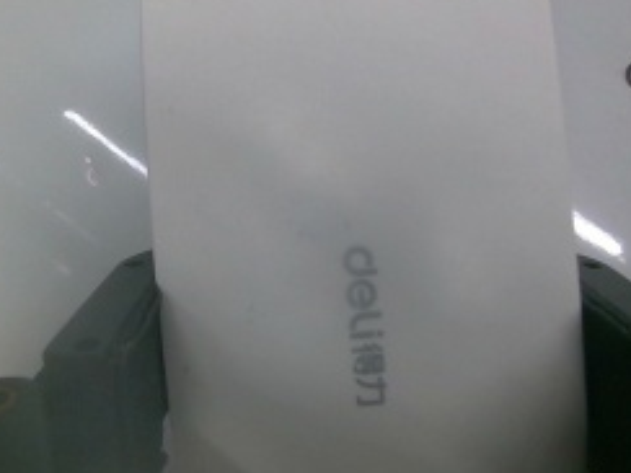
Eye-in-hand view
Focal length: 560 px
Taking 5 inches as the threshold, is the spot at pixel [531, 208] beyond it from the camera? no
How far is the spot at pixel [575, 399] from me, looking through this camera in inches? 3.2 inches
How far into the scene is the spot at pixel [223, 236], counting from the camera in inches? 3.2 inches
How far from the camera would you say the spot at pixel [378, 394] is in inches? 3.1 inches
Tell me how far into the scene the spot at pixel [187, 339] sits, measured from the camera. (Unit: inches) 3.2 inches
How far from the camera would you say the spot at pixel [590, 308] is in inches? 3.2 inches
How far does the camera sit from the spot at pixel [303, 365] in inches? 3.2 inches
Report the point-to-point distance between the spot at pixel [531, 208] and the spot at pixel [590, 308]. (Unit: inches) 0.7 inches
